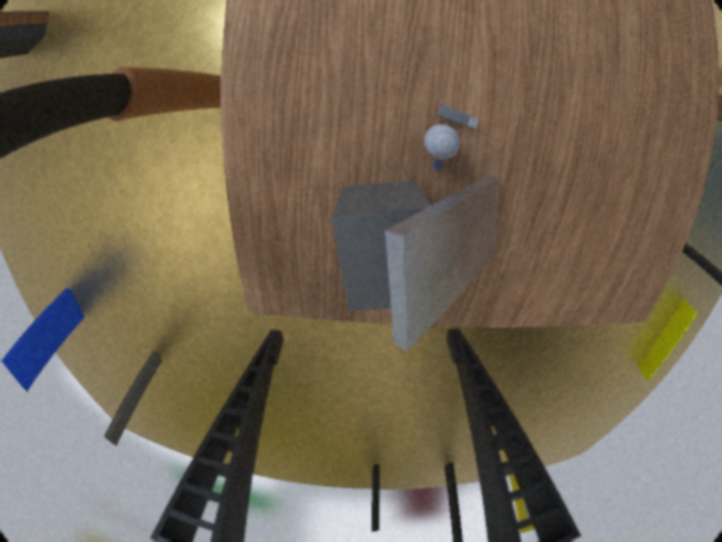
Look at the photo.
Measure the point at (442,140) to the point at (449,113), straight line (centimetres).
4.8 cm
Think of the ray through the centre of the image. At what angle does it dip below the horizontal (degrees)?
58 deg
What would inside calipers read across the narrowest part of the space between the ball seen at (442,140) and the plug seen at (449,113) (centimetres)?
1.1 cm
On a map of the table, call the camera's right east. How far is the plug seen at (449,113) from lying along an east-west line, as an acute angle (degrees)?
14 deg
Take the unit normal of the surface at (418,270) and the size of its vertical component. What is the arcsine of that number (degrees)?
43 deg
